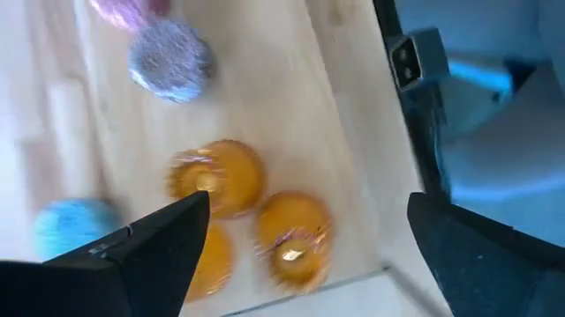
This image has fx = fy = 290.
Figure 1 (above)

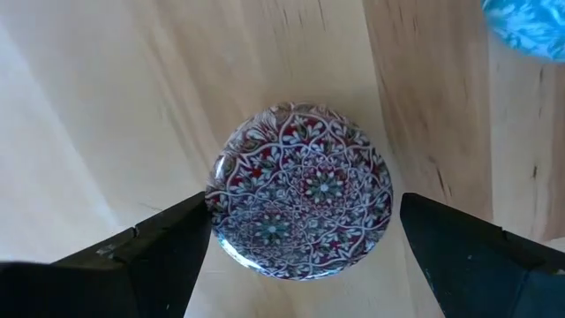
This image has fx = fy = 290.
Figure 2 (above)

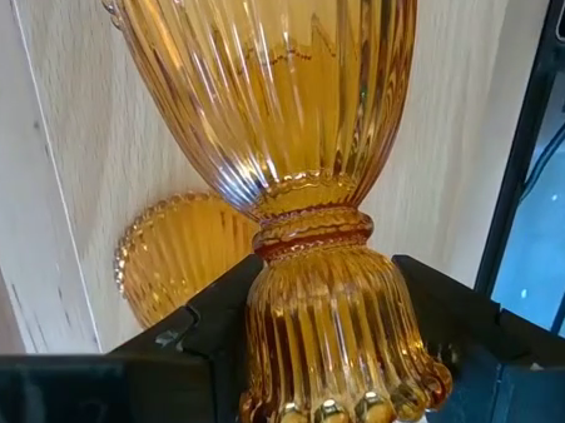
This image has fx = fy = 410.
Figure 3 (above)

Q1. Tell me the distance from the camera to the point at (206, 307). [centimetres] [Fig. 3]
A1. 7.6 centimetres

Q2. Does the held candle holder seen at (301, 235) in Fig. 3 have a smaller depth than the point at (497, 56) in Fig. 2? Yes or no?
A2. Yes

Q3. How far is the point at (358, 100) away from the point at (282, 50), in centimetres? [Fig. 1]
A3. 9.7 centimetres

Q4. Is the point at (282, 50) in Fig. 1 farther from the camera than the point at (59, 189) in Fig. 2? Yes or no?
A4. Yes

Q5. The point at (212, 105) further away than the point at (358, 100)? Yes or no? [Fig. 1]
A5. No

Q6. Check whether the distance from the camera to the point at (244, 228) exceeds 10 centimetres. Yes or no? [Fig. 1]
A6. Yes

